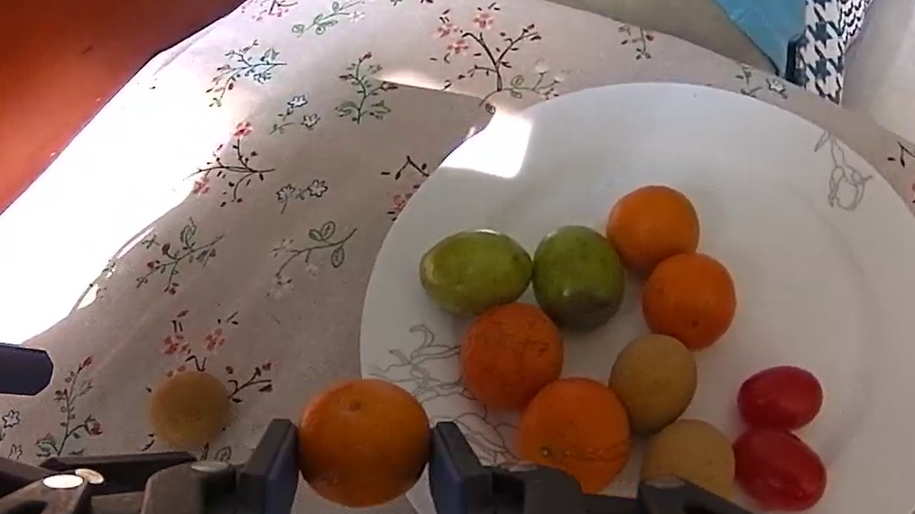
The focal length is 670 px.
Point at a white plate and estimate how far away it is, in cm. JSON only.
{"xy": [831, 264], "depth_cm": 18.9}
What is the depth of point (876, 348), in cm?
16.7
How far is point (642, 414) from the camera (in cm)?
17.0
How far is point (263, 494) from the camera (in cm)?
9.9
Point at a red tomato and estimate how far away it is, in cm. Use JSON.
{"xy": [776, 468], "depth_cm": 14.9}
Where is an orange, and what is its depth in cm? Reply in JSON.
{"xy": [365, 431], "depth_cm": 13.2}
